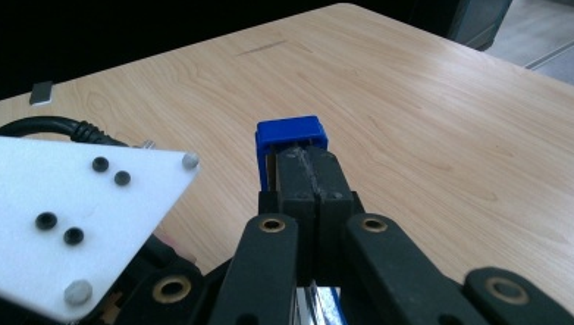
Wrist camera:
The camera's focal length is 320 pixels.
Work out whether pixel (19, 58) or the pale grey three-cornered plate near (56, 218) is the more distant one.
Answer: Pixel (19, 58).
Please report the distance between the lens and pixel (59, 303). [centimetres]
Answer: Roughly 6.8 centimetres.
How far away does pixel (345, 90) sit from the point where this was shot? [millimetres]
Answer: Roughly 378 millimetres.
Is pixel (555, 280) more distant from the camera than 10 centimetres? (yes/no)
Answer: Yes.
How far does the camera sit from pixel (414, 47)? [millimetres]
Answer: Roughly 462 millimetres.
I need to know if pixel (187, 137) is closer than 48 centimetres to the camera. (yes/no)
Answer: Yes.
